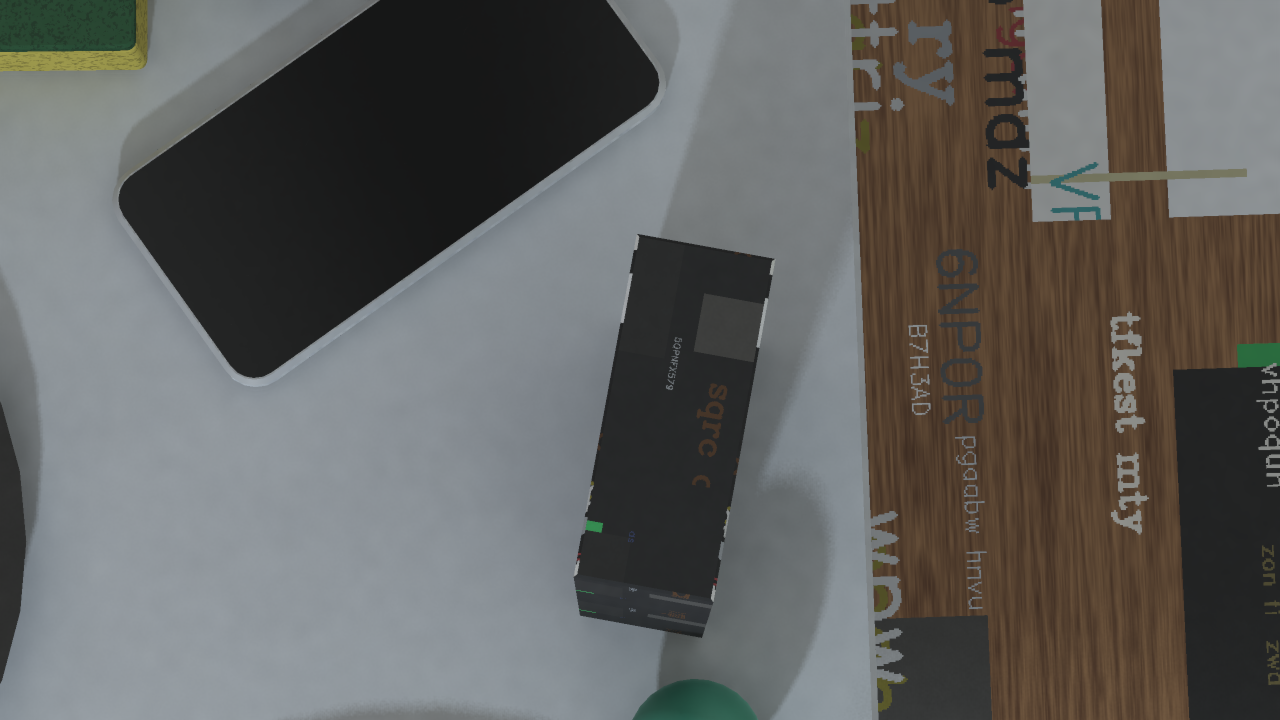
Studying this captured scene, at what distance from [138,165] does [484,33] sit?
0.358 feet

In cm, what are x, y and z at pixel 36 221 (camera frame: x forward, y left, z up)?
(138.8, 17.8, 4.1)

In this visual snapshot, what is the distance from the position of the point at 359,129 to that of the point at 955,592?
2.457 feet

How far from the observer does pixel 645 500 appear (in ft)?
3.942

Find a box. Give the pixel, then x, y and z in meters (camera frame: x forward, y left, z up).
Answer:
(671, 435), at (1.203, -0.008, -0.019)

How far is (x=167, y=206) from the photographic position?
54.35 inches

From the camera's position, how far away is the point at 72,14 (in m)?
1.355

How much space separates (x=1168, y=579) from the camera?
2.079 m

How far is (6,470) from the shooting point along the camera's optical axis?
1.365 metres

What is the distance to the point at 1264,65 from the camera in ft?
6.904

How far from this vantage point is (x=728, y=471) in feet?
3.945

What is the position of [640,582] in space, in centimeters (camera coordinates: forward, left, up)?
(119.9, 0.0, -5.7)

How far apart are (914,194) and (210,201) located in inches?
29.89

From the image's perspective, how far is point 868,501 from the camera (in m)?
1.381

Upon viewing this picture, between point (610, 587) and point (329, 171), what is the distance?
0.218m
